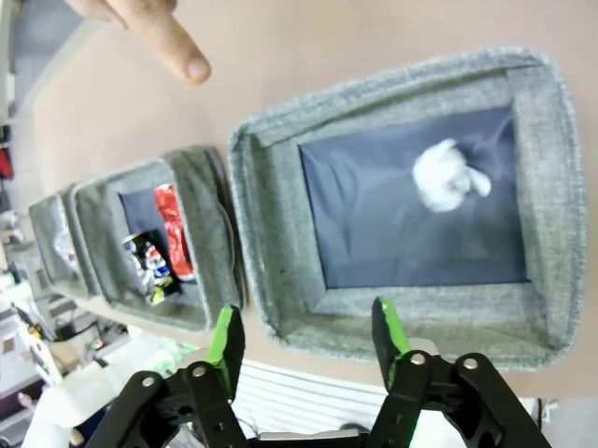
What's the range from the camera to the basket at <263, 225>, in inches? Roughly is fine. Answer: 13 inches.
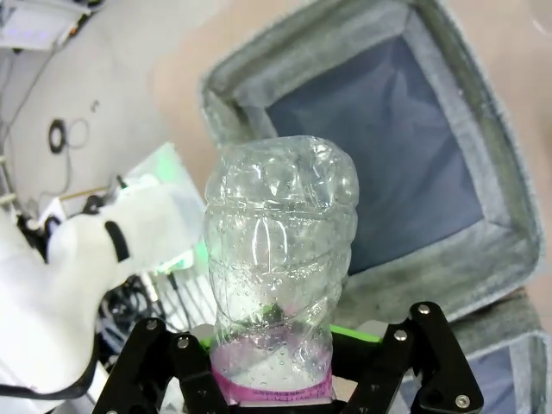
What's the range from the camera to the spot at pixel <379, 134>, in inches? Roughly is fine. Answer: 11 inches.
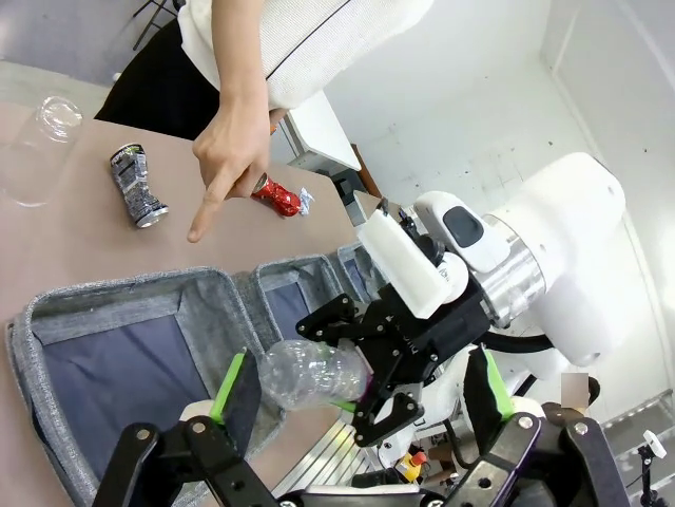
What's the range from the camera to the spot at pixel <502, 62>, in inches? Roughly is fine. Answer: 121 inches.
